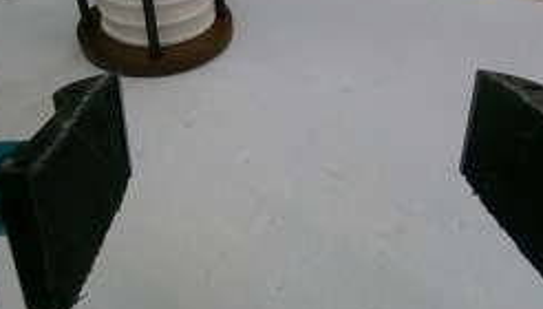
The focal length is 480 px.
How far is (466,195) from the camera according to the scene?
0.237 meters

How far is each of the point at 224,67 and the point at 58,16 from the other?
0.471 feet

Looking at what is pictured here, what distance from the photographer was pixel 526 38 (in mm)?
344

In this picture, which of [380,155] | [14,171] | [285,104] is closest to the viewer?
[14,171]

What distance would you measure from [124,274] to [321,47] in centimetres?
20.2

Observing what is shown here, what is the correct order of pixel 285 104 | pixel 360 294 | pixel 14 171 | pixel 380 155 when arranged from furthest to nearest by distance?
1. pixel 285 104
2. pixel 380 155
3. pixel 360 294
4. pixel 14 171

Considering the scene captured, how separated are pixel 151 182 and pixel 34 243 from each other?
0.166 metres

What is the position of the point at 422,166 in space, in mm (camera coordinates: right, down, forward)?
(78, 6, 251)

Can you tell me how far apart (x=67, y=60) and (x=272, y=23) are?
5.75 inches

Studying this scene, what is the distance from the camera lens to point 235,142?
258 mm

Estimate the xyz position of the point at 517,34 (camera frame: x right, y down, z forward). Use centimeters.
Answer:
(17.9, -8.8, 34.9)

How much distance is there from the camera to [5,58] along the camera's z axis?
1.012ft

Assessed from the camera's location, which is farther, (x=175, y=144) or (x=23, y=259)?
(x=175, y=144)

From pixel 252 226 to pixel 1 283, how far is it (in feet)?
0.353

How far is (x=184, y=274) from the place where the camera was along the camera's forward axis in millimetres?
202

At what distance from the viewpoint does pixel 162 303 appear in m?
0.192

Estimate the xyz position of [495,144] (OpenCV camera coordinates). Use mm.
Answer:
(46, -2, 101)

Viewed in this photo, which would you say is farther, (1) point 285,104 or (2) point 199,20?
(2) point 199,20

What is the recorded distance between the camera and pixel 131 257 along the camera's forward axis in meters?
0.207

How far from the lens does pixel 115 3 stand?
0.285m

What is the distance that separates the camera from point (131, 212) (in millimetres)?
223

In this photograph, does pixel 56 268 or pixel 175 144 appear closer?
pixel 56 268

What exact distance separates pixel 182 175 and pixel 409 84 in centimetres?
15.3
